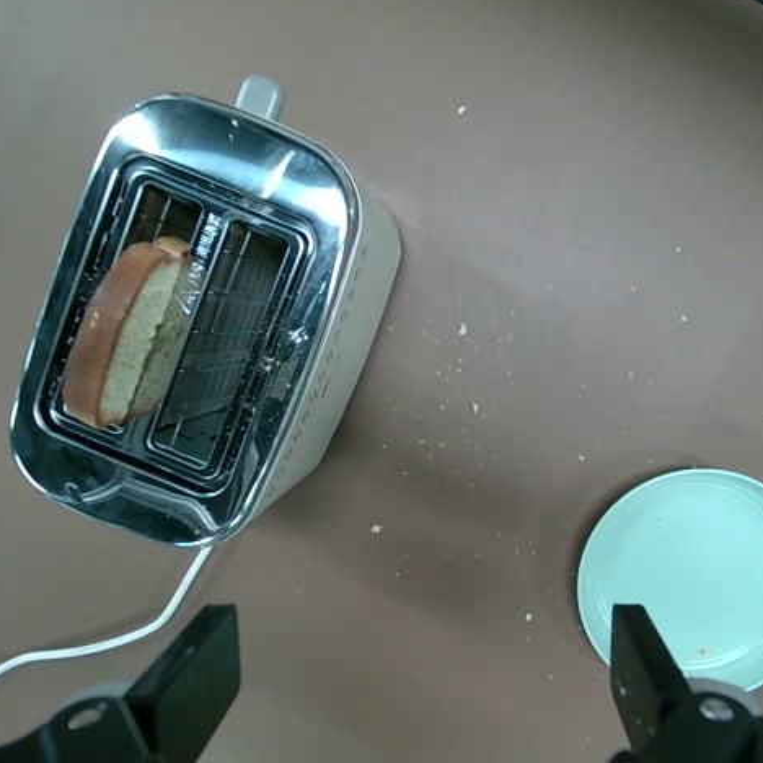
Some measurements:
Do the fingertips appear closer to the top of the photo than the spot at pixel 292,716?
Yes.
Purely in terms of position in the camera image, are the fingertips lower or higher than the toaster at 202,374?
The fingertips are lower in the camera image.
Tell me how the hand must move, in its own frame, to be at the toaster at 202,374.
Move 6.0 in to the left, 1.8 in up and 8.9 in forward.
